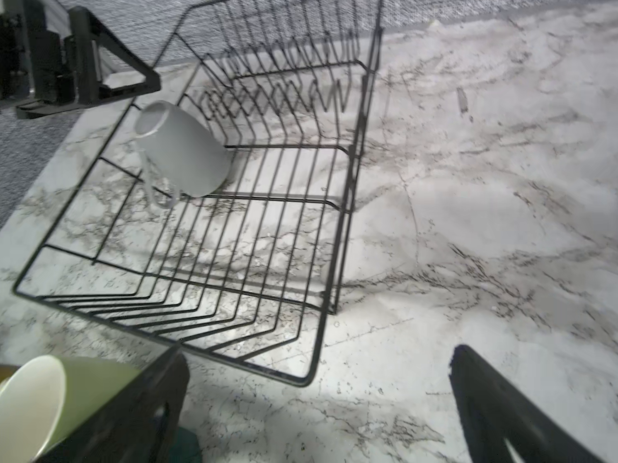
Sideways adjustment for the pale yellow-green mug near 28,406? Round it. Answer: The arm's lateral step to align the jaws with the pale yellow-green mug near 28,406 is 0.26 m left.
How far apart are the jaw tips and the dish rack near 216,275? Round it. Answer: The Euclidean distance from the gripper fingertips to the dish rack is 0.30 m.
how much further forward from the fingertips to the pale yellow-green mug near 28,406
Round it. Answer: To be level with the pale yellow-green mug near 28,406, the gripper must still advance 0.09 m.
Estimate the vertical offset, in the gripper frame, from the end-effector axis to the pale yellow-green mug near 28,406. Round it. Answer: In the end effector frame, the vertical misalignment between the approach axis and the pale yellow-green mug near 28,406 is 0.18 m down.
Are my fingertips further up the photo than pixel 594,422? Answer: Yes.
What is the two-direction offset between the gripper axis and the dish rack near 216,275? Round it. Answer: The sideways and vertical offset from the gripper's axis to the dish rack near 216,275 is 0.13 m left and 0.15 m down.
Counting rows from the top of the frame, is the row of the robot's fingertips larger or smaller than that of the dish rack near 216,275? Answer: The row number is larger for the robot's fingertips.
